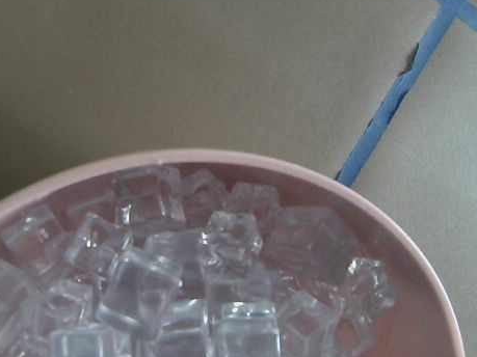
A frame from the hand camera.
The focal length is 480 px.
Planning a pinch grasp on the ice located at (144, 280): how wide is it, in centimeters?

2.2

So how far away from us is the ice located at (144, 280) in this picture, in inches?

6.6

